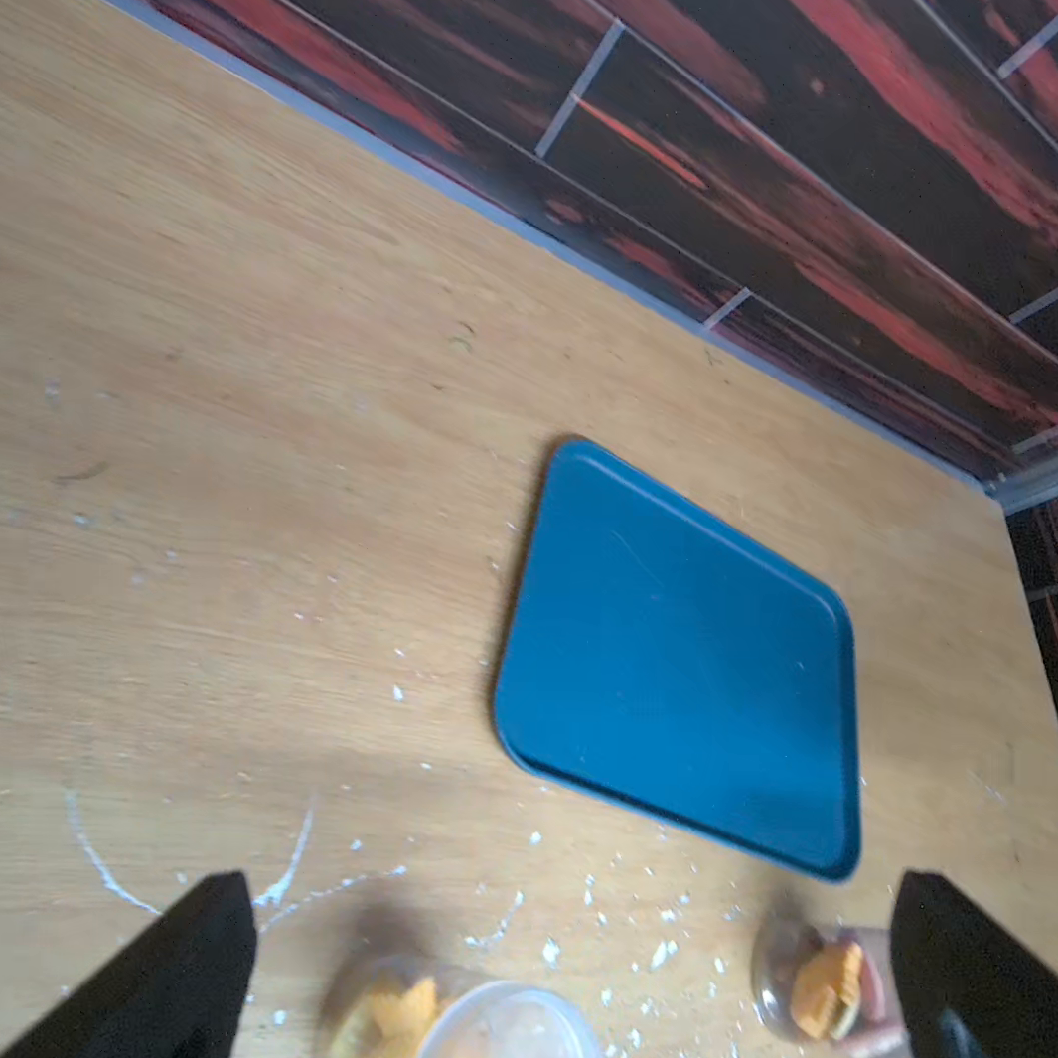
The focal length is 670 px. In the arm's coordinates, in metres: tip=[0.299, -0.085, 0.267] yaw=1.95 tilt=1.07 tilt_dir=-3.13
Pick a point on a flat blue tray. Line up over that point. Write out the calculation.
Flat blue tray: pixel (678, 661)
Going straight down, the gripper lands at: (233, 910)
Offset right in the picture ≈ 0.256 m
Offset up in the picture ≈ 0.145 m
Picture right, in the arm's axes = (cos(yaw), sin(yaw)) = (cos(1.95), sin(1.95)) = (-0.370, 0.929)
Picture up, in the arm's axes = (-sin(yaw), cos(yaw)) = (-0.929, -0.370)
Move = offset right × picture right + offset up × picture up = 0.256 × (-0.370, 0.929) + 0.145 × (-0.929, -0.370) = (-0.229, 0.184) m
Goal = tip + move = (0.299, -0.085) + (-0.229, 0.184) = (0.070, 0.099) m
Length of the move = √((-0.229)² + 0.184²) = 0.294 m
Already lined up (within 0.02 m)? 0.294 ≥ 0.02, so no
